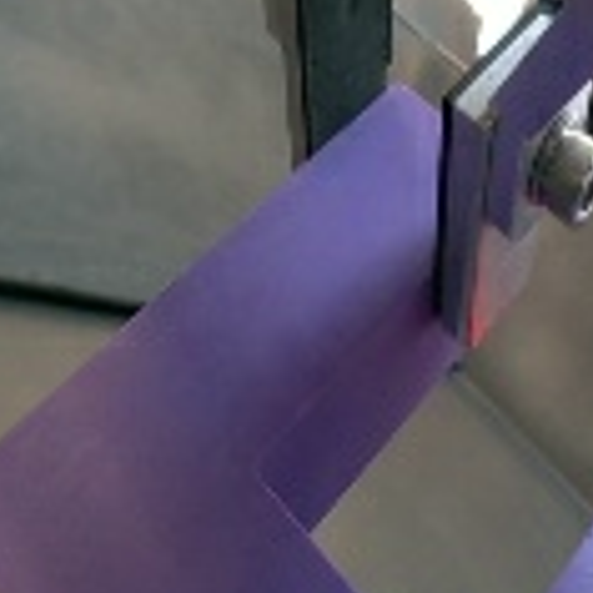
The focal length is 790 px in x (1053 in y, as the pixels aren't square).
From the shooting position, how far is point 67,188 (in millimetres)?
337

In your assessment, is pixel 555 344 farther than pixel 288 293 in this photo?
Yes

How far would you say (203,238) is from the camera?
1.297 feet

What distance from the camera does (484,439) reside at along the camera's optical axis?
0.506 meters

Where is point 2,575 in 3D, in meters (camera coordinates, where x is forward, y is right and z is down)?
(0.153, -0.057, 0.041)

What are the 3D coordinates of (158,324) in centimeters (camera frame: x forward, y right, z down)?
(18.3, -3.1, 0.5)

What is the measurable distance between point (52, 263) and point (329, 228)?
164 mm

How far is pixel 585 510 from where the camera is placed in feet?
1.687

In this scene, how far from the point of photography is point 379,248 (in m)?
0.192

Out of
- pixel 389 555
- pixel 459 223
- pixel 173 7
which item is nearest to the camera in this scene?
pixel 459 223

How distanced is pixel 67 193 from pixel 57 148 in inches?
0.57

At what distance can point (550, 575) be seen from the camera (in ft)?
1.306

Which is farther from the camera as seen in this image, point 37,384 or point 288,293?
point 37,384

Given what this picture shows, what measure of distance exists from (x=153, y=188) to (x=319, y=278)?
8.01 inches

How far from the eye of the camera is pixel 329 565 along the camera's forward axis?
152 millimetres

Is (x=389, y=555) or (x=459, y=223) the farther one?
(x=389, y=555)

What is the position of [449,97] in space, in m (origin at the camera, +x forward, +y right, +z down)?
(0.162, 0.032, -0.030)

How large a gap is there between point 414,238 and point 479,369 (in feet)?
1.331

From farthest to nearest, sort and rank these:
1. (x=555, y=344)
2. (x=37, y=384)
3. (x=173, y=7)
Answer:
(x=555, y=344) → (x=173, y=7) → (x=37, y=384)

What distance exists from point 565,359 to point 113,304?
0.339 metres

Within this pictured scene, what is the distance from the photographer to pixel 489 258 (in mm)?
183

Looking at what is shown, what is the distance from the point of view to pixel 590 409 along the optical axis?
1.741 ft

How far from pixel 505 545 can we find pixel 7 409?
0.254m
